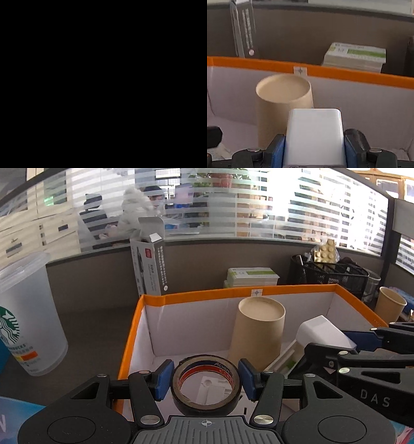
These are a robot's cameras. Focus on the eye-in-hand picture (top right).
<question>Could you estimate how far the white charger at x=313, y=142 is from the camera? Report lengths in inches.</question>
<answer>4.9 in from the camera.</answer>
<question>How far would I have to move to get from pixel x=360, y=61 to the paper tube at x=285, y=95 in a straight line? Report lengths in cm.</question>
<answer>Best guess: 17.1 cm.</answer>
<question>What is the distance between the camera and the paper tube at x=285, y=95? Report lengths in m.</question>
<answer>It's roughly 0.216 m from the lens.</answer>
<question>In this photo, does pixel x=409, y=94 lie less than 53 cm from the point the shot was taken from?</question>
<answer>yep</answer>
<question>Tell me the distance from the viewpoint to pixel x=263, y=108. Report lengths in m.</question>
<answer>Close to 0.216 m.</answer>
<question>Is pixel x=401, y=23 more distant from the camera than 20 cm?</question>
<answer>yep</answer>
